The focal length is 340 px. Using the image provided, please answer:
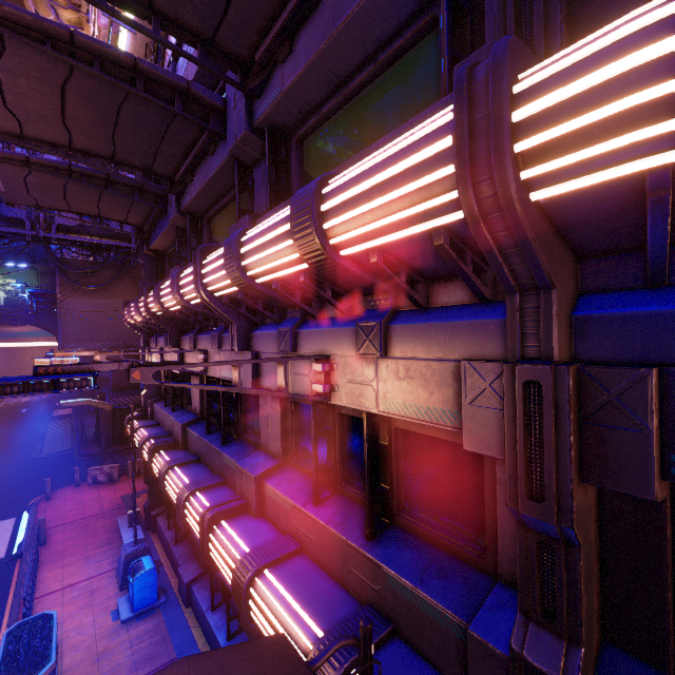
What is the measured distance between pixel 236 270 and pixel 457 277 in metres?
2.86

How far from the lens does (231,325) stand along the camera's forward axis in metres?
6.38

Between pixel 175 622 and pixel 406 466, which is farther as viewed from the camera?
pixel 175 622

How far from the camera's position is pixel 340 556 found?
4367 millimetres

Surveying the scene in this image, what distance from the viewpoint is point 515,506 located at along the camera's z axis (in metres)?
2.34

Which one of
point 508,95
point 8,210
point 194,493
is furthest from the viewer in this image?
point 8,210

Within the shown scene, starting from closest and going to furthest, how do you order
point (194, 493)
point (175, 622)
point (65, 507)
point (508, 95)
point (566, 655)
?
point (508, 95), point (566, 655), point (194, 493), point (175, 622), point (65, 507)

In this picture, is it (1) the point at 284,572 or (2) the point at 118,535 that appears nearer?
(1) the point at 284,572

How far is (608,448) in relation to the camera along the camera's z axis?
2.05 meters

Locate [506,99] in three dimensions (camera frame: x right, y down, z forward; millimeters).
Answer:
(915, -1286, 1825)

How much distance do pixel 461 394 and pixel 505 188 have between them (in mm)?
1733

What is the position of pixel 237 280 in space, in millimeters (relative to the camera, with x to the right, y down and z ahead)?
(-1384, -798, 4688)

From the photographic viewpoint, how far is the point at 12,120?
23.3 feet

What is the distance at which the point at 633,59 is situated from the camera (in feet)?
4.82

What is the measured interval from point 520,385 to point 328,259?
1947 millimetres

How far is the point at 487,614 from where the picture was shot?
2.90 metres

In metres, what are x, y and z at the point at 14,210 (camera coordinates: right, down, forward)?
(-17.47, -6.87, 18.23)

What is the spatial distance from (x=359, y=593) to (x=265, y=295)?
4029 mm

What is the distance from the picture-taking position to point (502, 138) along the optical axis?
1.83 meters

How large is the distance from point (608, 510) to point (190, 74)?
1205 cm

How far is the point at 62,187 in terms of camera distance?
10.2 metres

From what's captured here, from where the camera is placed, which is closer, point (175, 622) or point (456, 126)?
point (456, 126)

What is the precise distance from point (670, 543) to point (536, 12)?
3591 millimetres
